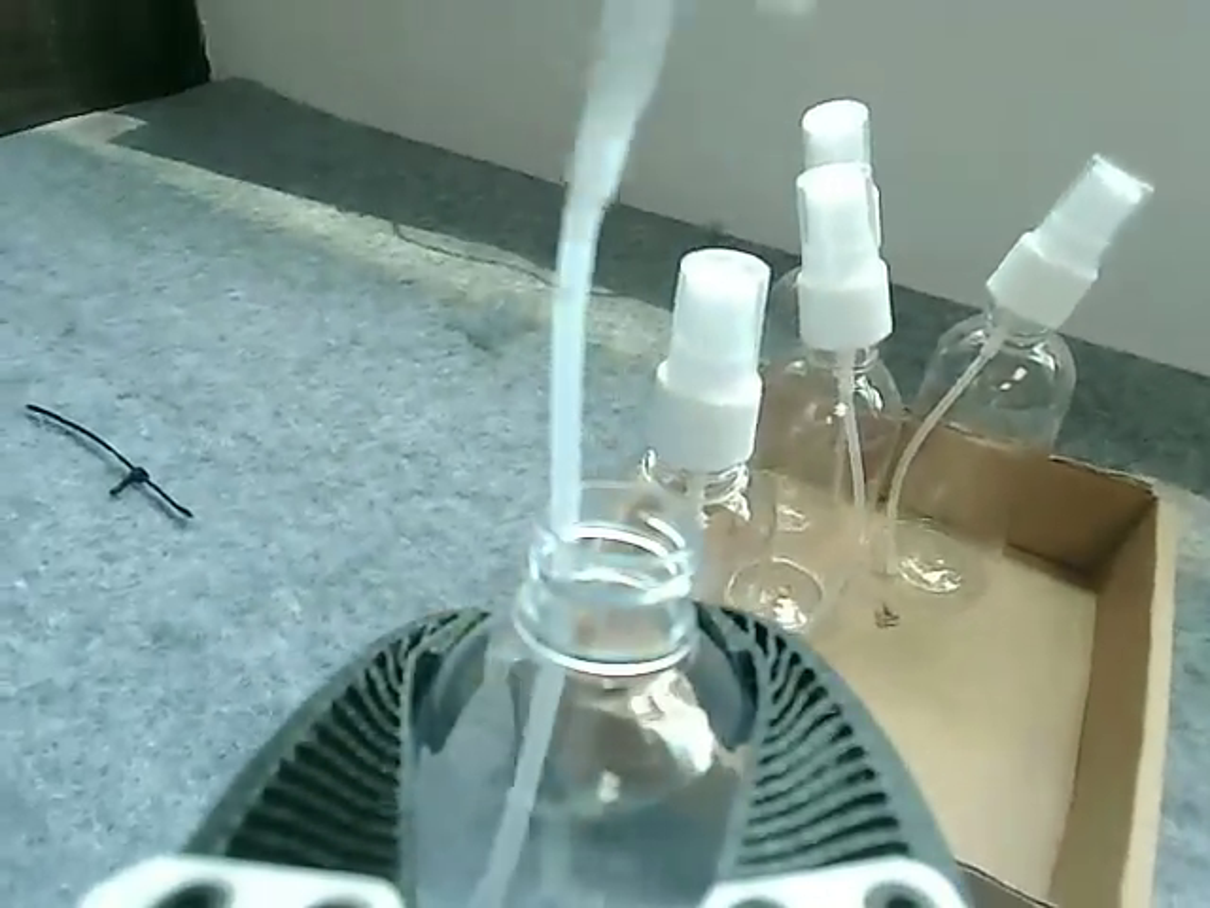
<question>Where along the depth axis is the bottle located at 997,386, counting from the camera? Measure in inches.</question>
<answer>9.7 in</answer>
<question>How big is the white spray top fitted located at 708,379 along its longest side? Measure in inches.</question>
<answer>1.8 in</answer>
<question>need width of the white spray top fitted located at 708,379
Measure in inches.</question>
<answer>0.7 in</answer>
